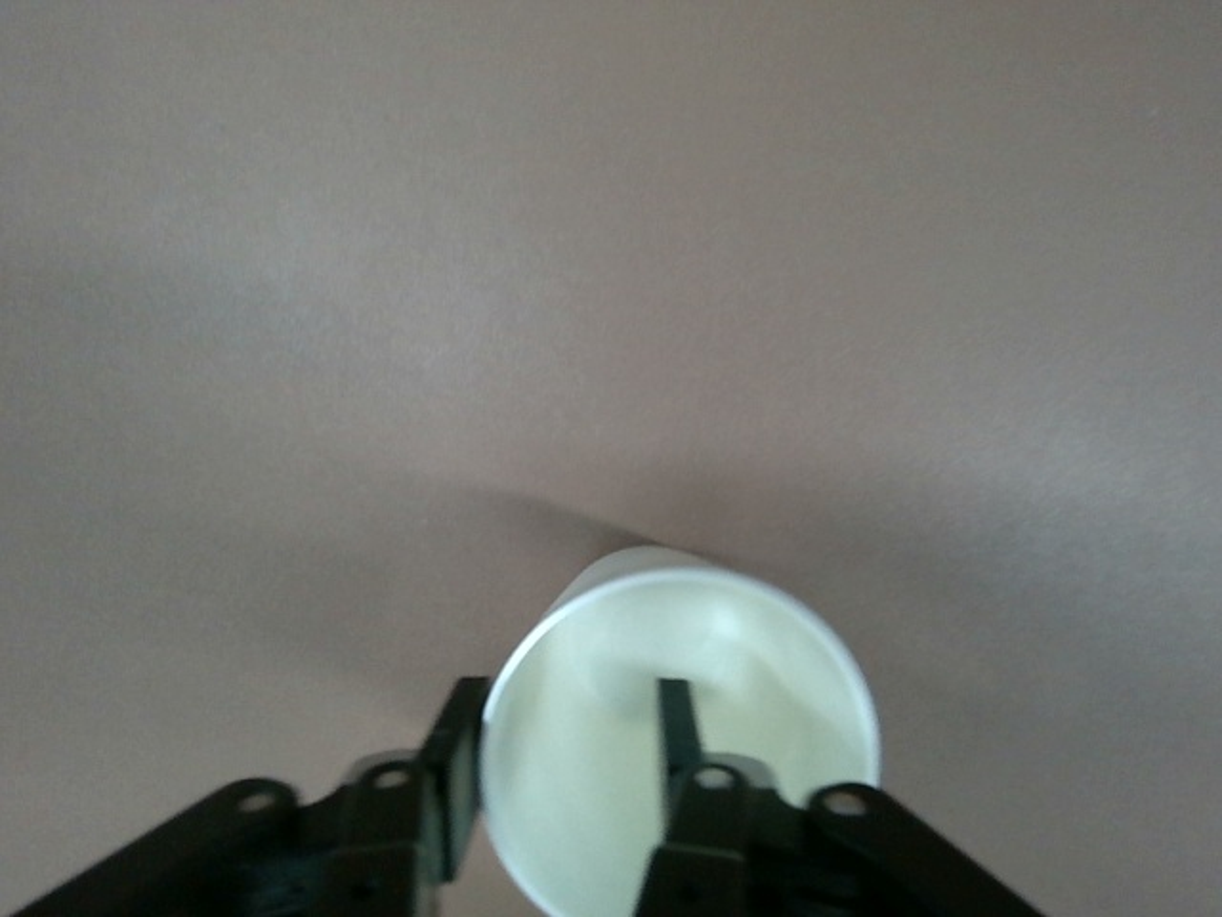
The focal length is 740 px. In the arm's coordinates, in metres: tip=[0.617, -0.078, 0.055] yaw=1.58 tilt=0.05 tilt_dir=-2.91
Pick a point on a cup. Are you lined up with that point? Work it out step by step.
Cup: at (764, 667)
Going straight down, the gripper lands at: (578, 704)
Error right in the picture ≈ 0.048 m
Error up in the picture ≈ 0.009 m
Picture right, in the arm's axes = (cos(yaw), sin(yaw)) = (cos(1.58), sin(1.58)) = (-0.009, 1.000)
Picture up, in the arm's axes = (-sin(yaw), cos(yaw)) = (-1.000, -0.009)
Move = error right × picture right + error up × picture up = 0.048 × (-0.009, 1.000) + 0.009 × (-1.000, -0.009) = (-0.009, 0.048) m
Target = tip + move = (0.617, -0.078) + (-0.009, 0.048) = (0.608, -0.030) m
Distance to move = √((-0.009)² + 0.048²) = 0.049 m
Lined up (within 0.02 m)? 0.049 ≥ 0.02, so no
